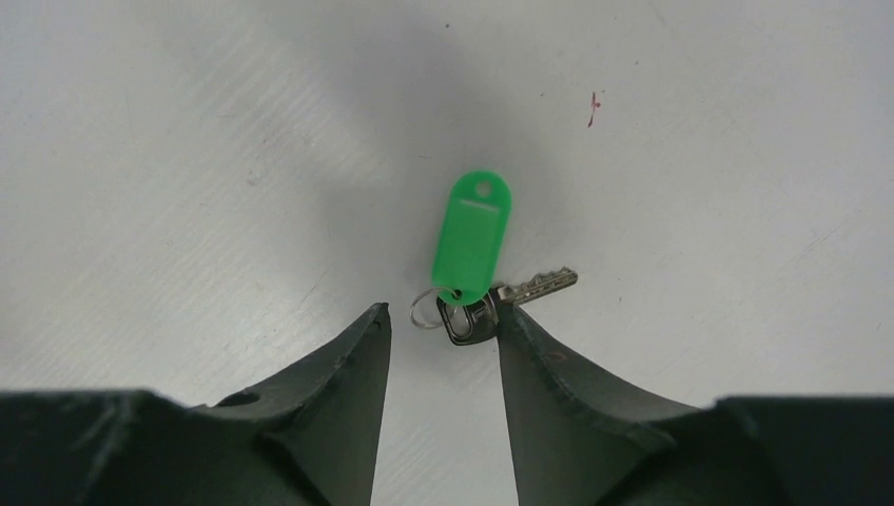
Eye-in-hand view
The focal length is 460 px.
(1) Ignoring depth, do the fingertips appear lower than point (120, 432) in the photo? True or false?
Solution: false
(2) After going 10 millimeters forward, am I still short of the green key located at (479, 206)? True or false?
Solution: true
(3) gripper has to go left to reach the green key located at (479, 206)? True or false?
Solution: false
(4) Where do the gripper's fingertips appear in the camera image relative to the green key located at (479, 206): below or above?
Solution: below
